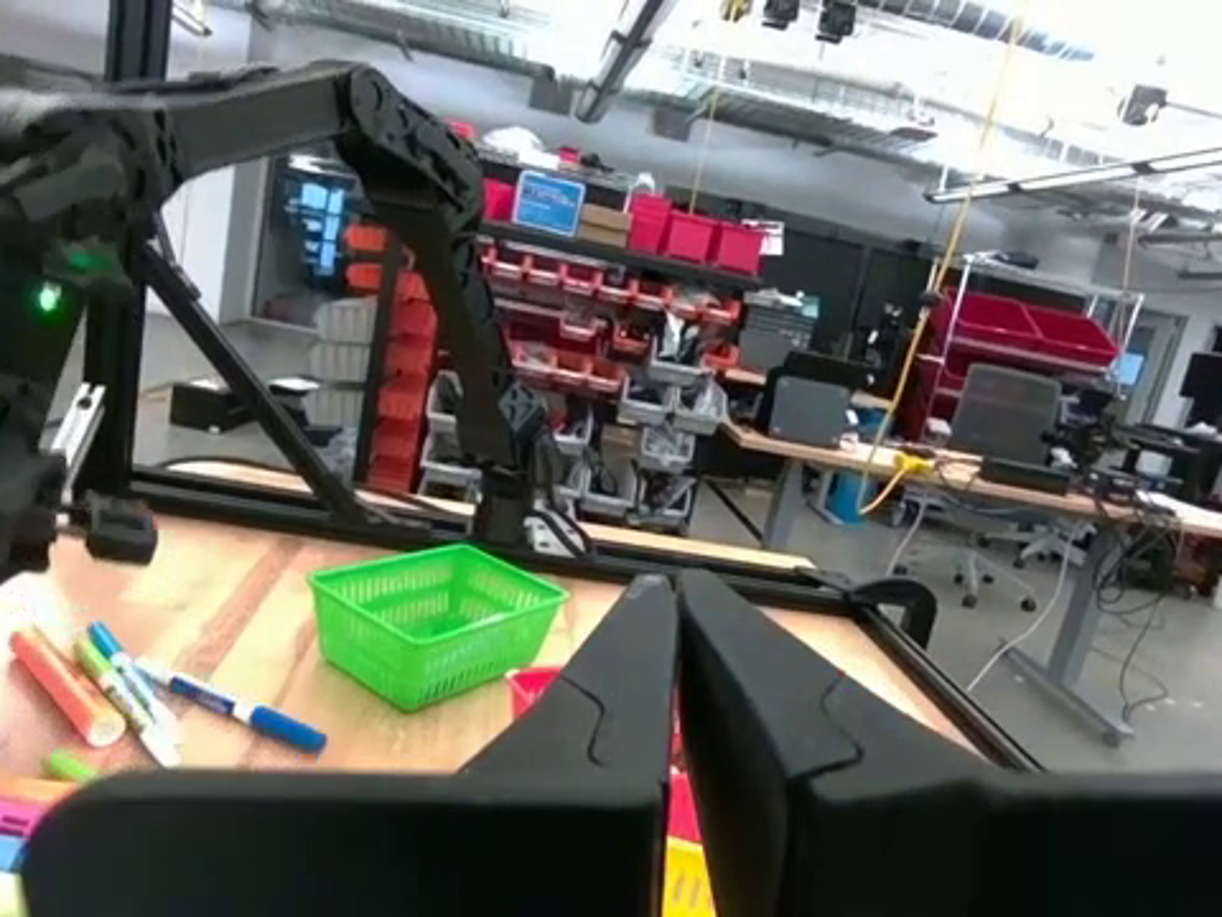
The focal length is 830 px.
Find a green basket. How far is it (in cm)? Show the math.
Pixel: (464, 638)
Endpoints: (325, 650), (566, 598)
Span in pixels = sqrt((566 - 325)**2 + (650 - 598)**2) = 247 px
Physical span ~ 16.5 cm
Depth = focal length * physical span / span in pixels = 830 * 16.5 / 247 = 55.4 cm
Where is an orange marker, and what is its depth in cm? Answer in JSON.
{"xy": [75, 691], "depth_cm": 44.0}
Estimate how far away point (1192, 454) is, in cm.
369.0
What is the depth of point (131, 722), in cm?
43.9
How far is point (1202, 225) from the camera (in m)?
4.565
